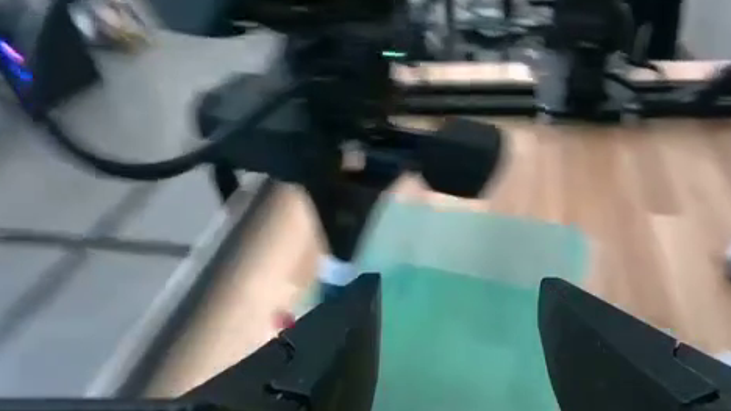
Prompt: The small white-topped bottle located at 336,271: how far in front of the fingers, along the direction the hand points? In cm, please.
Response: 21.5 centimetres

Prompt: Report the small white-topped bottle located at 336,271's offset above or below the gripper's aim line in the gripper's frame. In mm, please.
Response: 98 millimetres down

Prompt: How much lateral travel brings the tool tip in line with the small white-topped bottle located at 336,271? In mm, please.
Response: 70 millimetres to the left

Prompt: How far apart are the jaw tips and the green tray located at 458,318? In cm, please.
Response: 32.6 centimetres

